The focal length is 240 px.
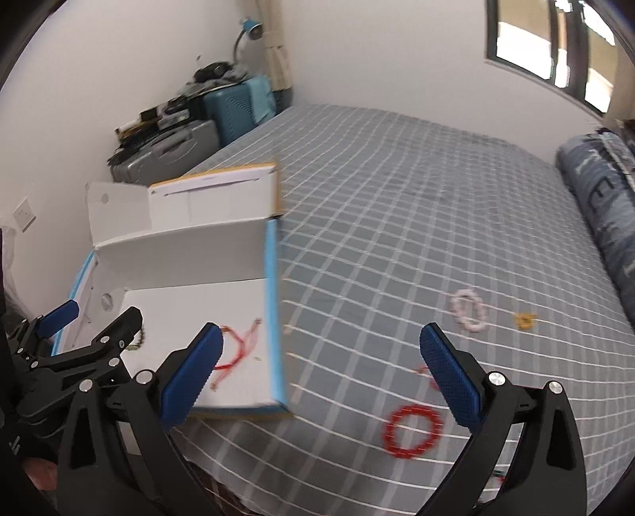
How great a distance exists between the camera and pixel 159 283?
0.374 m

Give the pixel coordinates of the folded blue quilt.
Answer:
(599, 206)

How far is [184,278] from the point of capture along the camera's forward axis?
37.3 cm

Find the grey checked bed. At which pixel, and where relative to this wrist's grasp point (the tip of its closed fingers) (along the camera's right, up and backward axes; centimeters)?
[417,206], offset (22.8, 16.5, -43.3)

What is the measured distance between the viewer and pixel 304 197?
0.590 m

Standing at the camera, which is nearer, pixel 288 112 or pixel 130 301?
pixel 130 301

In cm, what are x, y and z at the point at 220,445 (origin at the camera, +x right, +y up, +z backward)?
(-12.7, -22.8, -21.4)

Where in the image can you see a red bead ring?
[413,431]

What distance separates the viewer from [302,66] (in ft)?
3.243

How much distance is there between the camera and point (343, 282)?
0.393 m

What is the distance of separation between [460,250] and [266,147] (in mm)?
751

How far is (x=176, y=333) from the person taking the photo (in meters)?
0.322

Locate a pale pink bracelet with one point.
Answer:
(468,310)

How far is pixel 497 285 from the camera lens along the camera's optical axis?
37.8 cm

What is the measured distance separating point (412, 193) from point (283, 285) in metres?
0.431

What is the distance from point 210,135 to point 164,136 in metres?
0.202

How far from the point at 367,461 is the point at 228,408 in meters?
0.173

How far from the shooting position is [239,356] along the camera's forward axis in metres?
0.303

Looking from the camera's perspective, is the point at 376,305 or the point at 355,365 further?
the point at 376,305

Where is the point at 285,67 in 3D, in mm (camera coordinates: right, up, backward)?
(-195, 979, -957)

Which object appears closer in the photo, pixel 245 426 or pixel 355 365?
pixel 245 426
